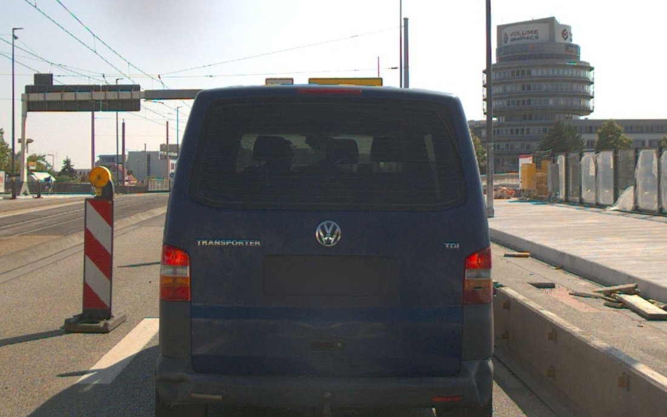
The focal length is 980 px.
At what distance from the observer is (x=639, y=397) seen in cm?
525

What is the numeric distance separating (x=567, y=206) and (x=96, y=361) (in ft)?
86.0

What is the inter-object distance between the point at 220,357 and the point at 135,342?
3.90m

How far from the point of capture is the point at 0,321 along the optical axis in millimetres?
9767

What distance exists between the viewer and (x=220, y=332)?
5.01 meters

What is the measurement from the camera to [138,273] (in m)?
14.3

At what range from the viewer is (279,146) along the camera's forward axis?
16.6ft

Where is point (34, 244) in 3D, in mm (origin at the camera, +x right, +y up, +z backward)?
(-5211, -594, -17099)

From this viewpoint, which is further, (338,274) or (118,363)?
(118,363)

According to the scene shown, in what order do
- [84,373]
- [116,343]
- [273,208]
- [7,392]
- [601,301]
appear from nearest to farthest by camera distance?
[273,208] → [7,392] → [84,373] → [116,343] → [601,301]

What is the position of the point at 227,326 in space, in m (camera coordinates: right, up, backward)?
(-0.53, -0.57, -4.97)

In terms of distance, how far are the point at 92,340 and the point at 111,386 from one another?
1.93 m

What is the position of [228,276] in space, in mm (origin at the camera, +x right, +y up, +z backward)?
(-541, -333, -5051)

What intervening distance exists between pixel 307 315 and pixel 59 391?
2585mm

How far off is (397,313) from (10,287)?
8.63 metres

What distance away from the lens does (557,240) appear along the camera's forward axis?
19.2 meters

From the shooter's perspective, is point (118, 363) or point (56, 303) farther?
point (56, 303)

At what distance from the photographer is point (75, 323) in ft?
30.3

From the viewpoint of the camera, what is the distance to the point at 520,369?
759cm

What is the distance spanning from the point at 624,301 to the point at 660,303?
2.47 feet

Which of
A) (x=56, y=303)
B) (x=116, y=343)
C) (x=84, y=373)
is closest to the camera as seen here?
(x=84, y=373)

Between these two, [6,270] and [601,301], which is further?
[6,270]

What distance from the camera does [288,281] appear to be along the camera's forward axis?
202 inches
